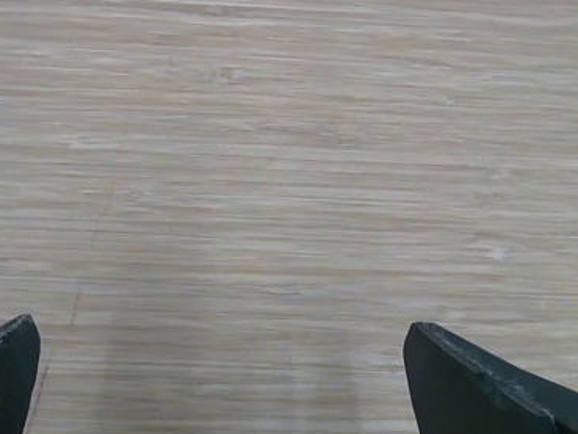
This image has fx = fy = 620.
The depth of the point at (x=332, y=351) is 20.2 cm.
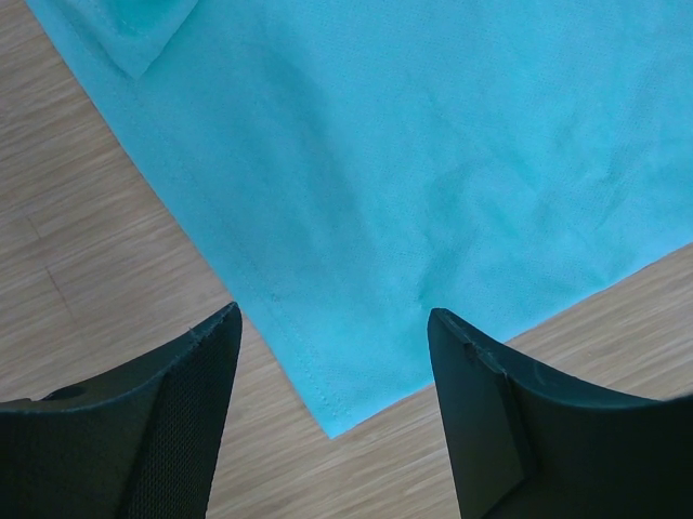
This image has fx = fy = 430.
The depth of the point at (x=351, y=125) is 19.2 cm.
